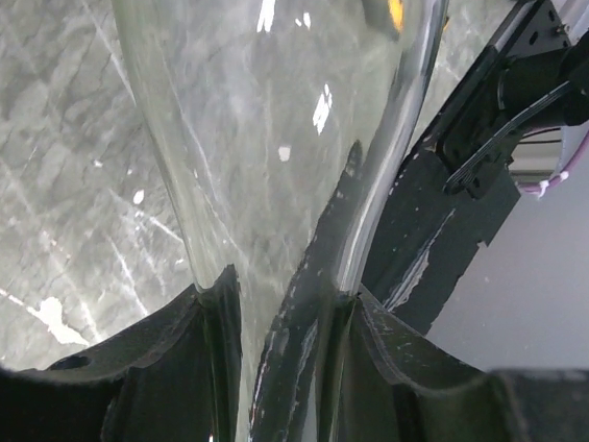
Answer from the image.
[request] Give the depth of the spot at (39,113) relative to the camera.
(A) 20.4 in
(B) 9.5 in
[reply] (B)
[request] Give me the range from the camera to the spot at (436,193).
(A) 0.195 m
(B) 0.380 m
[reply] (B)
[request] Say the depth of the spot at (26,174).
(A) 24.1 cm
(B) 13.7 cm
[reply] (A)
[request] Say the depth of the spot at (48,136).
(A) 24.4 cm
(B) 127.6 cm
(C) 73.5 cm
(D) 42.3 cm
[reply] (A)
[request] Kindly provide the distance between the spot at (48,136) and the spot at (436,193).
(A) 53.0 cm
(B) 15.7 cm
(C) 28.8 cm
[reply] (C)
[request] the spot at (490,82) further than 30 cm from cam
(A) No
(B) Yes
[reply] (B)
